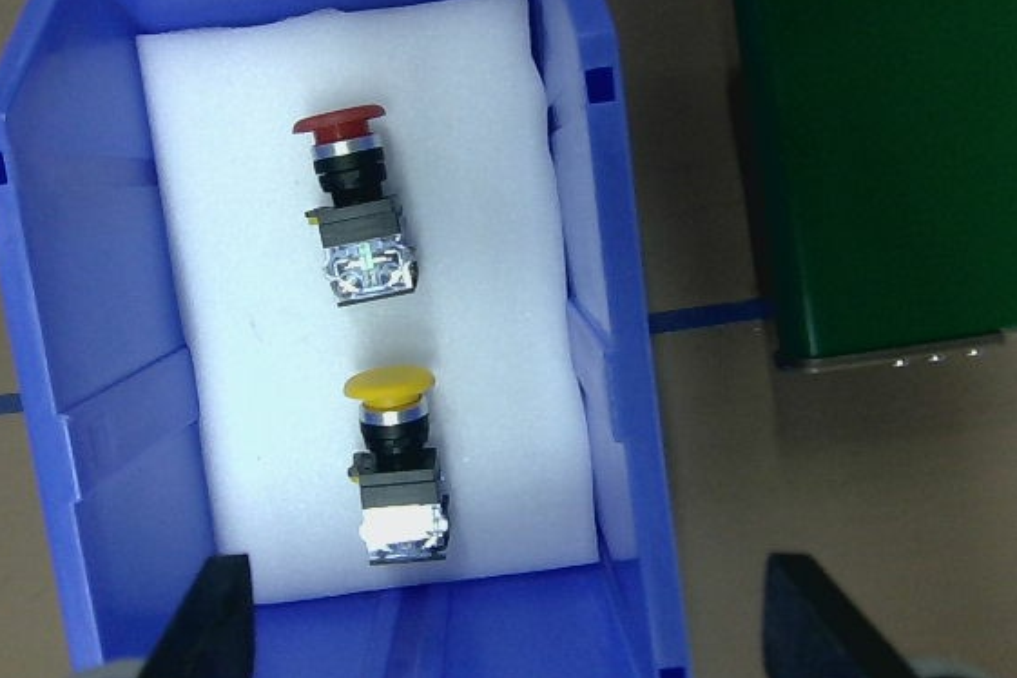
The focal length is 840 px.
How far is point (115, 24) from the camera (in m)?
0.34
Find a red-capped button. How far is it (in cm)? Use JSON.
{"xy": [334, 125], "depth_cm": 33.3}
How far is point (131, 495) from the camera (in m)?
0.31
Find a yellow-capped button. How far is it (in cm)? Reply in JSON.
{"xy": [387, 388], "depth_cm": 34.6}
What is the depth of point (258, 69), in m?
0.36
